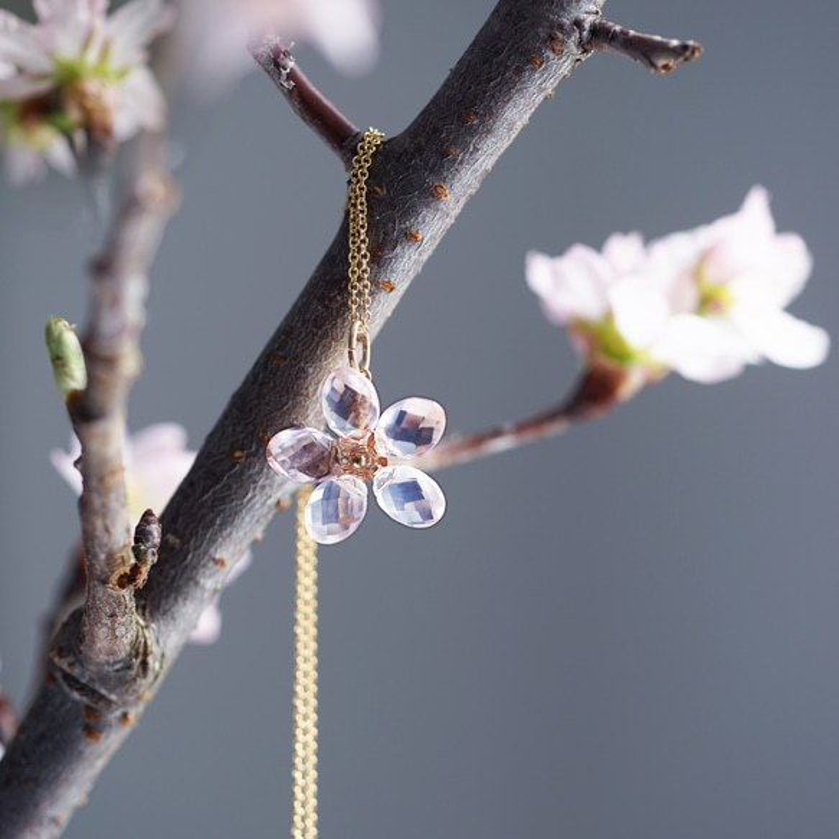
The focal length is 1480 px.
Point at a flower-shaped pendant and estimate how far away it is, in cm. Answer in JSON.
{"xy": [363, 458], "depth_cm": 16.0}
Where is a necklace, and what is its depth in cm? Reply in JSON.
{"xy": [347, 479], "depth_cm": 15.8}
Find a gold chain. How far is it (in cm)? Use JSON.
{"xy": [308, 543], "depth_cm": 17.1}
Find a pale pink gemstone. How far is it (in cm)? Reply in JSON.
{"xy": [350, 402], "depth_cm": 15.3}
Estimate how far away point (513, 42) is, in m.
0.150
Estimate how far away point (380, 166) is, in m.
0.154
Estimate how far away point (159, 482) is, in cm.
19.2
